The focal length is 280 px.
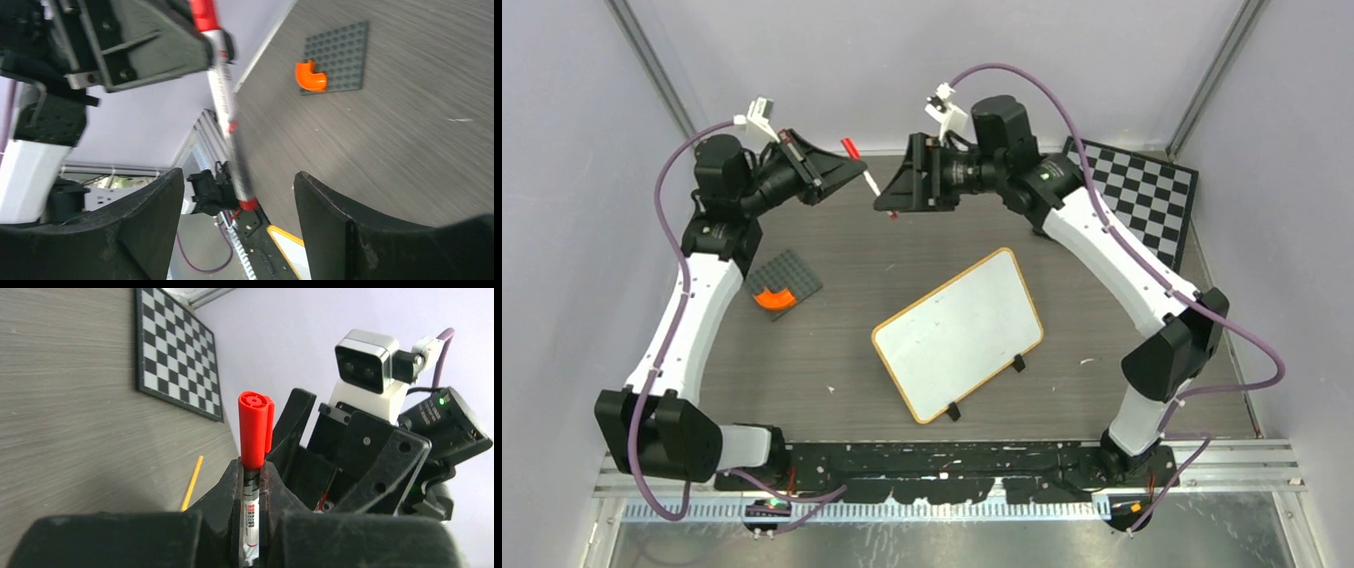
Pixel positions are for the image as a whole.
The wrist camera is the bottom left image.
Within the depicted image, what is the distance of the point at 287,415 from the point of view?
0.245m

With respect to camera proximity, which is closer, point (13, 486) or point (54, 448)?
point (13, 486)

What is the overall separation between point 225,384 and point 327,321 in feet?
1.211

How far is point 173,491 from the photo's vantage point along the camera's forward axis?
617 mm

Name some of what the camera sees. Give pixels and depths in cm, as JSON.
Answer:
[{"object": "red cap", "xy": [255, 427], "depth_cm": 11.4}]

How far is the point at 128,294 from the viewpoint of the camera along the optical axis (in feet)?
2.131

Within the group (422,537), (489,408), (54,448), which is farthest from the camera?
(489,408)

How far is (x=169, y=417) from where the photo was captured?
0.669 meters

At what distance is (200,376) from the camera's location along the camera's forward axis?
795 mm

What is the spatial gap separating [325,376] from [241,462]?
2.417 ft

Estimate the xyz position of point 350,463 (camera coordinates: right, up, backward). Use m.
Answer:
(0.083, -0.028, -0.225)

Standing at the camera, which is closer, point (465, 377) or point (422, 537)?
point (422, 537)

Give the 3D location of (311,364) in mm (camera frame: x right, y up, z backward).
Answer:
(188, 185, -823)

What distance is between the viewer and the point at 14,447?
0.379 meters

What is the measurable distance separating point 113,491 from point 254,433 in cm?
45.4

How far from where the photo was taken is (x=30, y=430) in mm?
402

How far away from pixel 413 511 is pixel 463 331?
0.601 meters

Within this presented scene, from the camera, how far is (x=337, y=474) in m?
0.239
